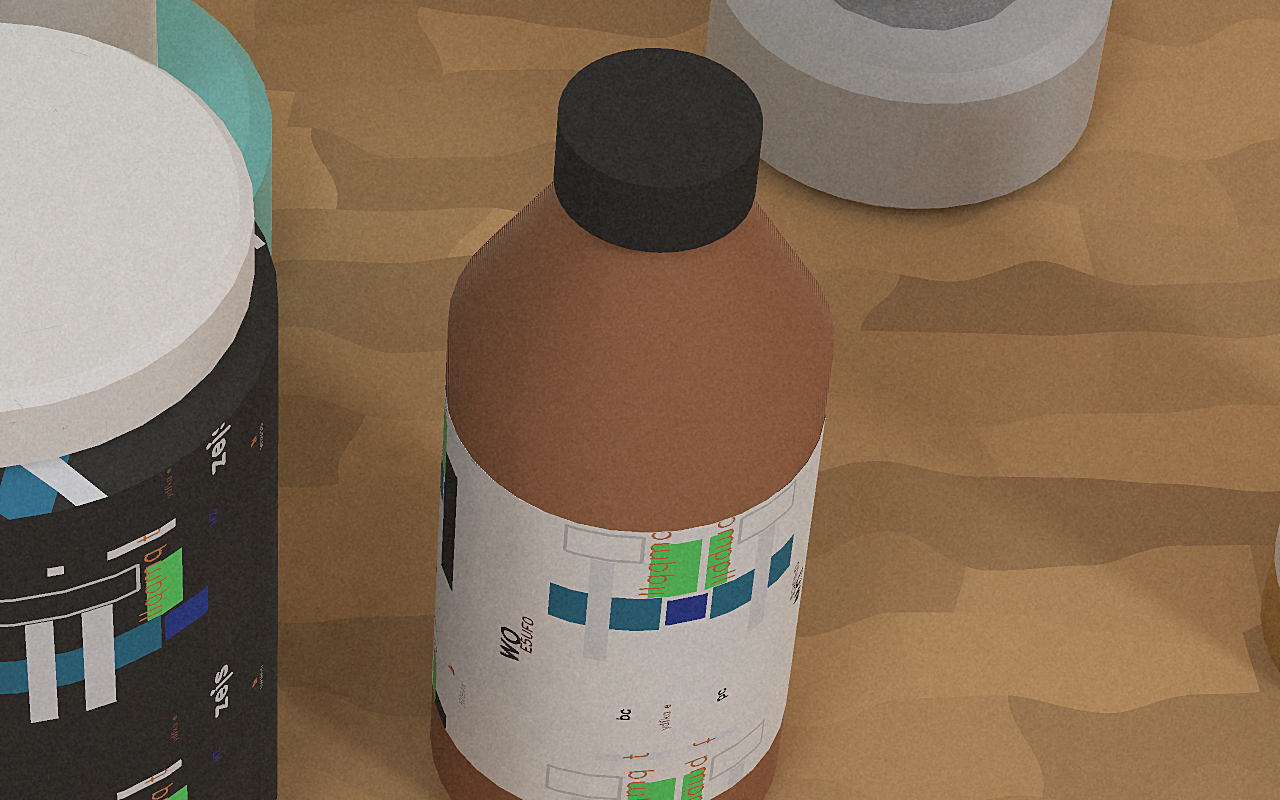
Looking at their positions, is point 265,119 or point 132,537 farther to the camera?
point 265,119

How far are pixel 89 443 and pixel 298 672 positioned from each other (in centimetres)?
14.7

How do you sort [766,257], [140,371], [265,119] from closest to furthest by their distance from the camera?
[140,371]
[766,257]
[265,119]

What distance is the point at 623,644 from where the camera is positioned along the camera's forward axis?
2.163ft

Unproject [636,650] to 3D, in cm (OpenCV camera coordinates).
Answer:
(-0.1, 3.9, 66.0)

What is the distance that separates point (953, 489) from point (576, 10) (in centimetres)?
14.3

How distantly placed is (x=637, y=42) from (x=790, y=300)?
0.215 m

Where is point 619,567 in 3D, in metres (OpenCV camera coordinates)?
(-0.003, 0.025, 0.646)

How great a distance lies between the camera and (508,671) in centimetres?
67.3

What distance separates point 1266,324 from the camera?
2.628 feet

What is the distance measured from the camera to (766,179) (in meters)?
0.820

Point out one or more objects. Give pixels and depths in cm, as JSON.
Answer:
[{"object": "bottle", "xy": [628, 459], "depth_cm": 63.0}]

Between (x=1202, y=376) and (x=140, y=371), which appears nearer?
(x=140, y=371)

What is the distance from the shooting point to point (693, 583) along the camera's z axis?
25.64 inches

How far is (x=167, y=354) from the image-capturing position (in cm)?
58.7

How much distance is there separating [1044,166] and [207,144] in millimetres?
248

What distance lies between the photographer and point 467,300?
645mm

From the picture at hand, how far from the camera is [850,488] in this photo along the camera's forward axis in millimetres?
765
